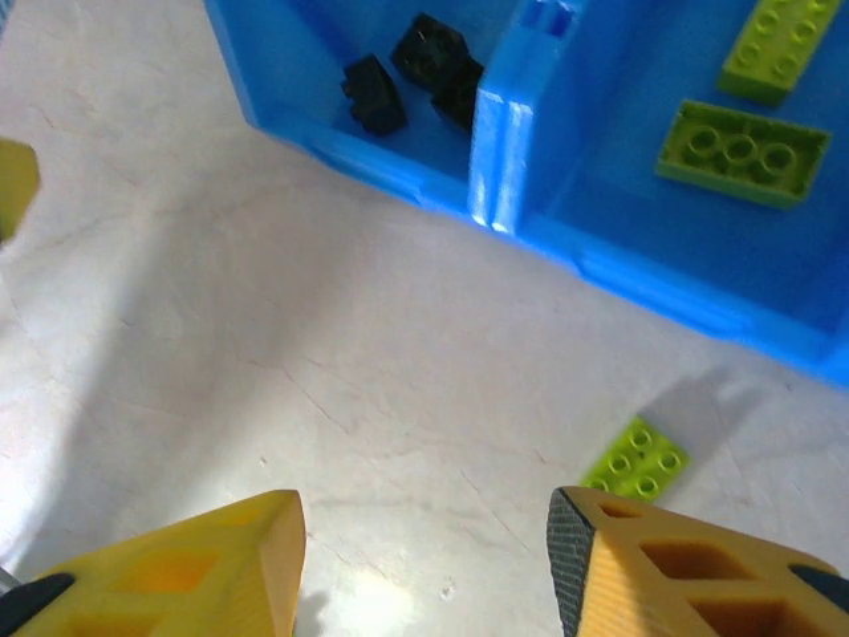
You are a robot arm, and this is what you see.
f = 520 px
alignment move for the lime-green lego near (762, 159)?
right by 15.6 cm / up by 3.4 cm
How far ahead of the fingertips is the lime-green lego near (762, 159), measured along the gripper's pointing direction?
around 17.9 cm
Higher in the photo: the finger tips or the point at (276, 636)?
the finger tips
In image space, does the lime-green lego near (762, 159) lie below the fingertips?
no
